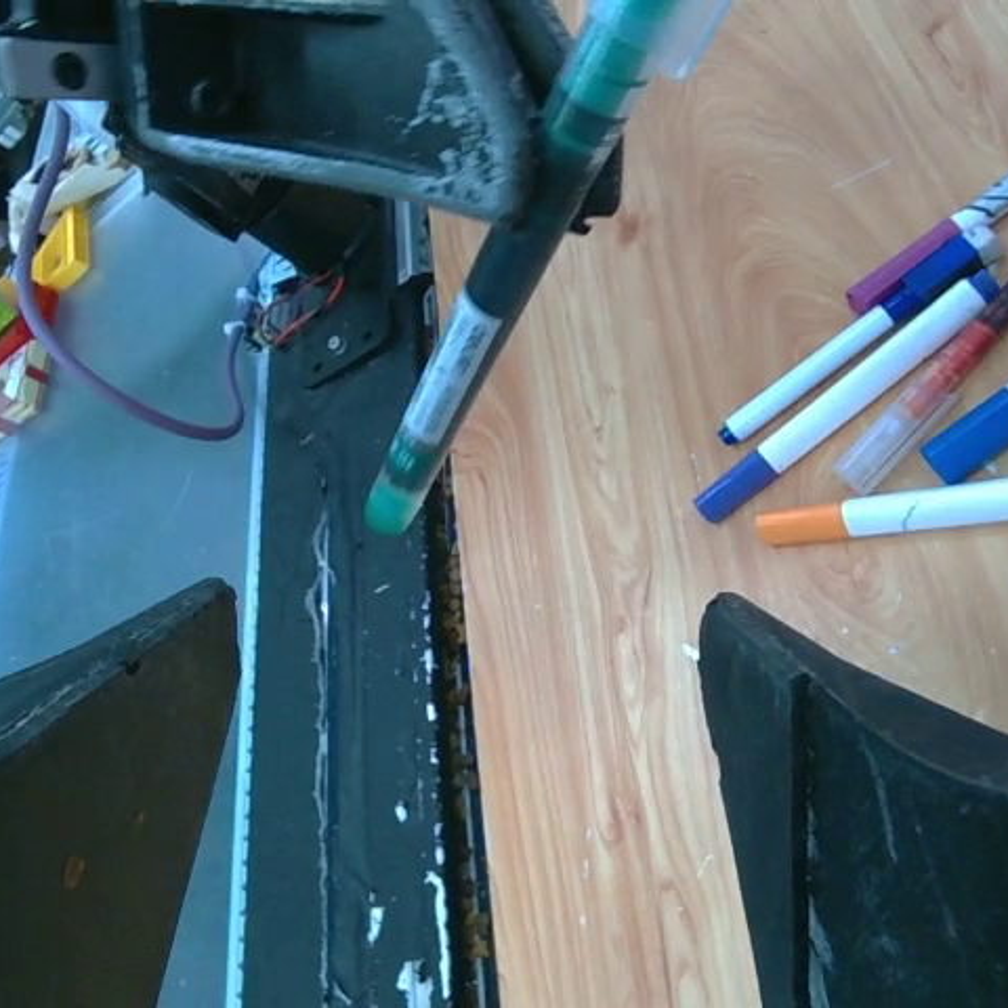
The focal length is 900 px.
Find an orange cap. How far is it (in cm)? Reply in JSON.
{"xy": [792, 526], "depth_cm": 30.4}
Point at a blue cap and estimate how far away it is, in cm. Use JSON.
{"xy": [992, 429], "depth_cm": 27.0}
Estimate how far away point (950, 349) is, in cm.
29.2
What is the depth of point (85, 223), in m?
0.86
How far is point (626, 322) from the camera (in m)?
0.39
